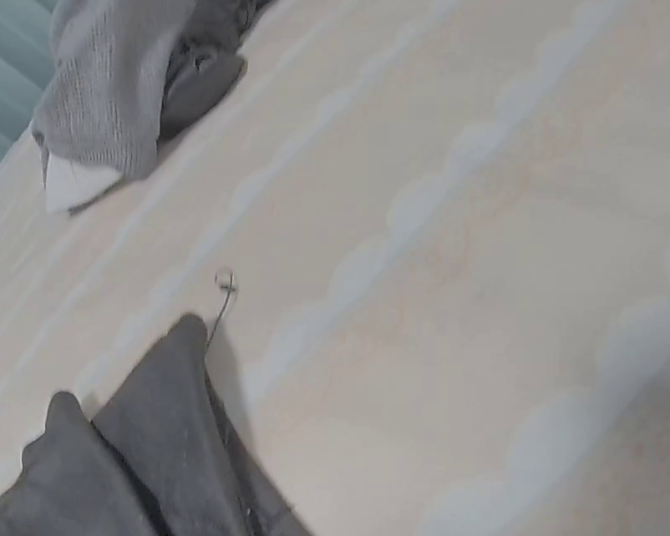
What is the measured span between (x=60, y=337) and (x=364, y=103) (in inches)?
8.06

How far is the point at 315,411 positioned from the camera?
12.2 centimetres

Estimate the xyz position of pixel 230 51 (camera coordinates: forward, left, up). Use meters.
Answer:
(0.308, 0.066, 0.160)

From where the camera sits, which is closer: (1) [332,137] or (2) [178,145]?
(1) [332,137]

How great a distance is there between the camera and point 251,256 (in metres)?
0.174

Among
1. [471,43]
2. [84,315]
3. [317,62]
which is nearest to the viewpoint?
[471,43]

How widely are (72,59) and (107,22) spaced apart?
3.2 cm

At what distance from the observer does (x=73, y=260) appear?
10.39 inches

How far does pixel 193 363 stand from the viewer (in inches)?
5.37

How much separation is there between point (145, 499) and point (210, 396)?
0.041 metres

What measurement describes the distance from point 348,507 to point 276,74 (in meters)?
0.236

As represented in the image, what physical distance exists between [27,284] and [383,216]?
29.6 cm

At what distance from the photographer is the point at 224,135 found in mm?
246

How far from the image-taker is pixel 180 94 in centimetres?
26.2

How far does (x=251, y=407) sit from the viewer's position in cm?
13.2

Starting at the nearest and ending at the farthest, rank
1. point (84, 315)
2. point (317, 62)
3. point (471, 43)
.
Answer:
point (471, 43) → point (84, 315) → point (317, 62)

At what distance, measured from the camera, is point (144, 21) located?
25.1 cm

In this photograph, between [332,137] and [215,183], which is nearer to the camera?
[332,137]

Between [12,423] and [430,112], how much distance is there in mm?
266

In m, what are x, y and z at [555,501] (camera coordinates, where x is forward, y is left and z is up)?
(0.085, -0.050, -0.045)

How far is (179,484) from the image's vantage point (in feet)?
0.362

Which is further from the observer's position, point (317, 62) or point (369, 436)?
point (317, 62)

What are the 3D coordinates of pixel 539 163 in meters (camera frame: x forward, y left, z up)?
(0.138, -0.063, 0.033)
